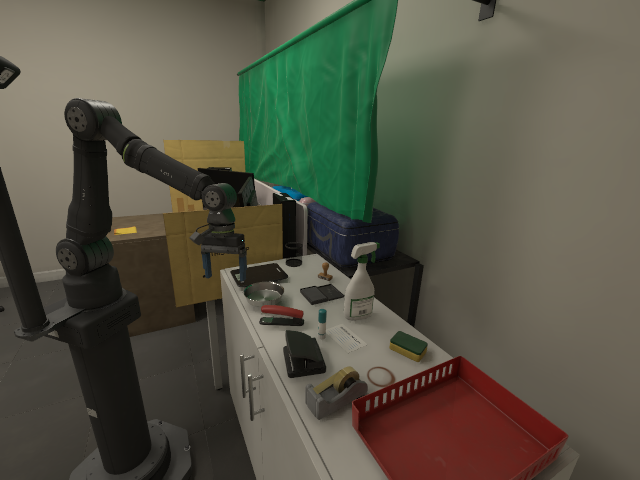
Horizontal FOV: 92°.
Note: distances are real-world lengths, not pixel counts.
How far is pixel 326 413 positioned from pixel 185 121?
311.5 cm

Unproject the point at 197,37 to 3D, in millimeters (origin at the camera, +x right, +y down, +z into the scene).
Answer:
(-1142, -1888, 2870)

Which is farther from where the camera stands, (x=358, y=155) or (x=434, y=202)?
(x=434, y=202)

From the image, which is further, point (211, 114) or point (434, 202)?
point (211, 114)

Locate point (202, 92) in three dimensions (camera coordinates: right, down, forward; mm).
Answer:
(-1154, -1449, 3025)

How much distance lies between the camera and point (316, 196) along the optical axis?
168.3 centimetres

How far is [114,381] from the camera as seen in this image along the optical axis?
1.068 meters

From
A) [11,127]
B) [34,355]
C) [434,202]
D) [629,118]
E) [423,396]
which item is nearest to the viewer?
[423,396]

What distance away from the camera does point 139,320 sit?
7.115 feet

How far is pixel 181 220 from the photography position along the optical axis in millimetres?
1356

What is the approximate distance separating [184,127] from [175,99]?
255 mm

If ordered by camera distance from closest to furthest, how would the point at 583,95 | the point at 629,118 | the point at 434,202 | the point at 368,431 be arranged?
the point at 368,431 < the point at 629,118 < the point at 583,95 < the point at 434,202

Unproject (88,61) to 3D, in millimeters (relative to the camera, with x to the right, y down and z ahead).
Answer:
(-1938, -1494, 2577)

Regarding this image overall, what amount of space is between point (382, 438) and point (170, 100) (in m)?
3.260

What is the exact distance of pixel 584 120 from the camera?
0.917m

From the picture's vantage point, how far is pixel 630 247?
0.861m

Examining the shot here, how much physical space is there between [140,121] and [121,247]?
1510 mm

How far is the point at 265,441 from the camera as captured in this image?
3.226ft

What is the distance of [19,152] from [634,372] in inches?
155.35

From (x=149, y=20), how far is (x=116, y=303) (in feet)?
9.202

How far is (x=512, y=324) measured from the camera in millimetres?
1194

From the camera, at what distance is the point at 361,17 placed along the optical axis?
1157 millimetres
